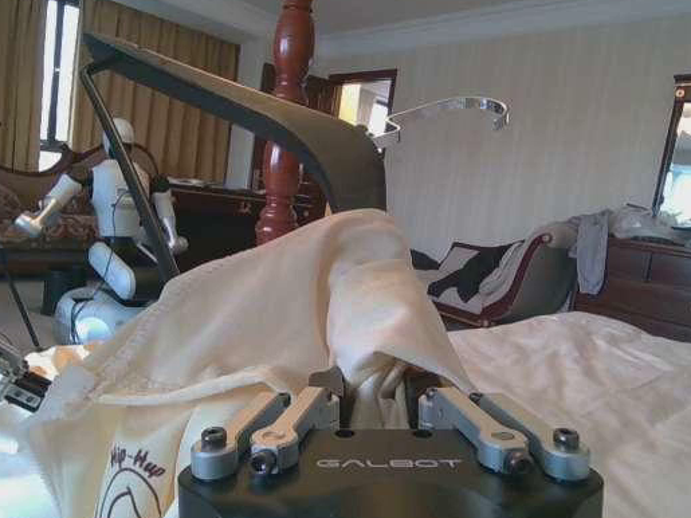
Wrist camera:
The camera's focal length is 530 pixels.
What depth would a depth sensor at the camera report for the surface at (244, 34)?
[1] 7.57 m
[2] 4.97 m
2
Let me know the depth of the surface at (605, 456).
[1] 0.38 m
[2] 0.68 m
2
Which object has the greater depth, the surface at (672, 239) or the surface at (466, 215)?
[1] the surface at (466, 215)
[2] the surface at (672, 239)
1
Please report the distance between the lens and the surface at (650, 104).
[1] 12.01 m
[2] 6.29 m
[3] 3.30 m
3
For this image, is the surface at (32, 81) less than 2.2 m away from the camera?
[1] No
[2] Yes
1
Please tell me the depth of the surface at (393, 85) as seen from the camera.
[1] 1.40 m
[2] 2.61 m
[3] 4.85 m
3
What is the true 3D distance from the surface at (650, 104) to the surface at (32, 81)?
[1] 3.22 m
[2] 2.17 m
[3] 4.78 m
3
